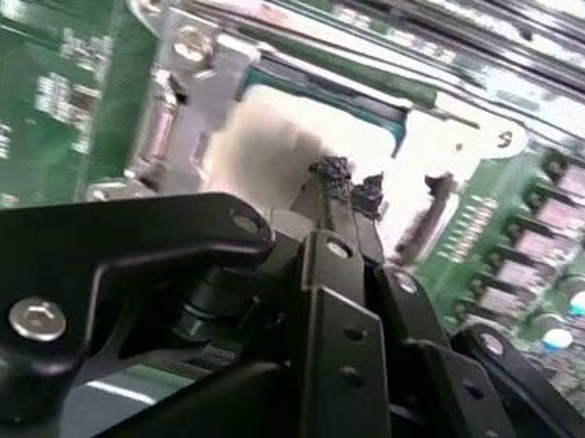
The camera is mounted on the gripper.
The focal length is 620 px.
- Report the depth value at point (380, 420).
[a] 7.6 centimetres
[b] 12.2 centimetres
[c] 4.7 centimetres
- a
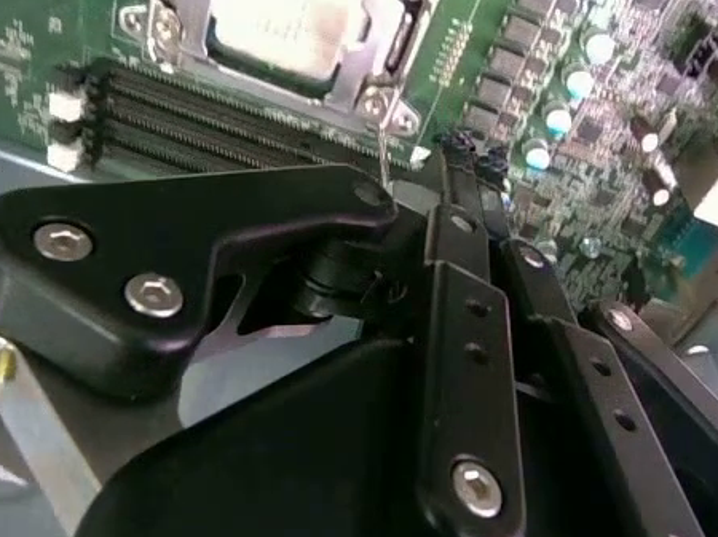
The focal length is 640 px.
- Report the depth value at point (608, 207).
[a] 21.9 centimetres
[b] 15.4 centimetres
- a
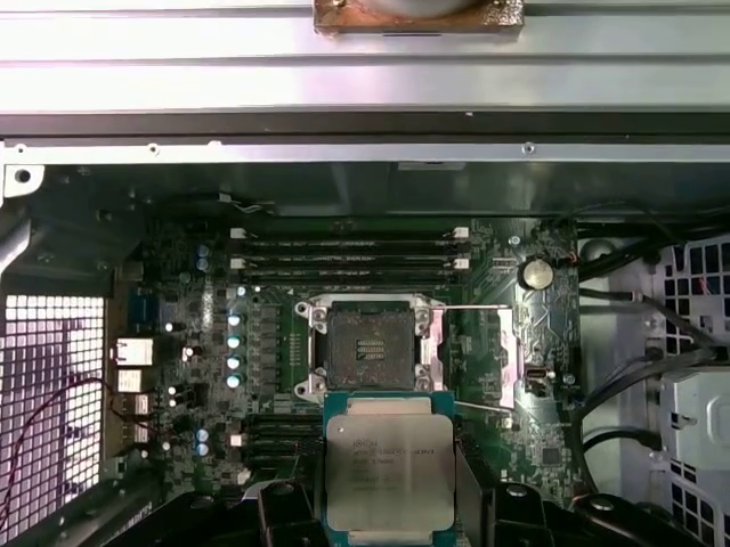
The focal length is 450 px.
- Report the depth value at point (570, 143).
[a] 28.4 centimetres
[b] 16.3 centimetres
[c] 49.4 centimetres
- b
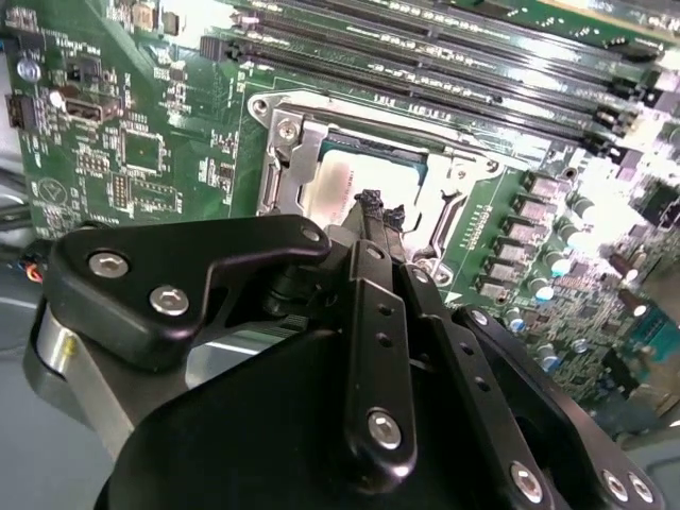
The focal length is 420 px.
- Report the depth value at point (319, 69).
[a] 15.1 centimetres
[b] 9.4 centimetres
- a
